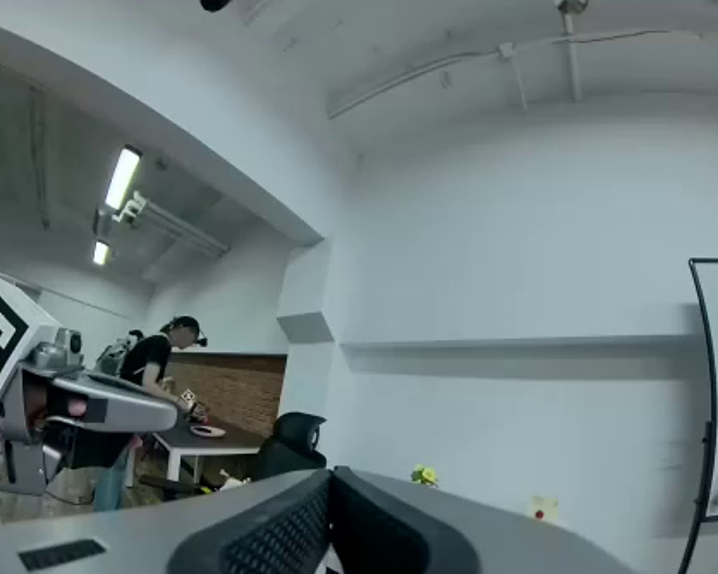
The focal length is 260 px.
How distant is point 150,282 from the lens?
405.4cm

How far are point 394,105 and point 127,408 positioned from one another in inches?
86.74

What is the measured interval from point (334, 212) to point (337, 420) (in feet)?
4.341

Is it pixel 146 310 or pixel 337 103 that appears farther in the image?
pixel 146 310

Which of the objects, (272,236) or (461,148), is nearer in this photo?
(461,148)

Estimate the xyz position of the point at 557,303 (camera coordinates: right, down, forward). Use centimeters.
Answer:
(81.7, 3.4, 94.6)

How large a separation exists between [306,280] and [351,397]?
741mm

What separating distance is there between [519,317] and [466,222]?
1.903ft

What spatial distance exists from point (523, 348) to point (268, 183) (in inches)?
59.67

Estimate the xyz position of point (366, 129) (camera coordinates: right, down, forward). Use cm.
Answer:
(7.3, -124.3, 198.1)

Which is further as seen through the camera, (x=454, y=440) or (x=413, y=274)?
(x=413, y=274)

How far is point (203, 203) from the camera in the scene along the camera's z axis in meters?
2.685

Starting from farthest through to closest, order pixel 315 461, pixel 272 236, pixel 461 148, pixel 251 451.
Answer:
pixel 272 236 > pixel 461 148 > pixel 251 451 > pixel 315 461

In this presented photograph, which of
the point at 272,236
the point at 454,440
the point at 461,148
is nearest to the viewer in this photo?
the point at 454,440

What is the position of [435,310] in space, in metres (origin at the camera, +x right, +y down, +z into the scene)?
(0.365, 0.104, 1.222)

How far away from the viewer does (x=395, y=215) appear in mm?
1634

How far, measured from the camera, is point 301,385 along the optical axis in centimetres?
139.2

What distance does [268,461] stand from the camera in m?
0.887

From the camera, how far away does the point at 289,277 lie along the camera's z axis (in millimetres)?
1649

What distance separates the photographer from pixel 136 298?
3.776m

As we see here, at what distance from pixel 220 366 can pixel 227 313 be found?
53.1 centimetres

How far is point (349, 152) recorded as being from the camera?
206.2cm

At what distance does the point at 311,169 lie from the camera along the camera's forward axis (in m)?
1.663
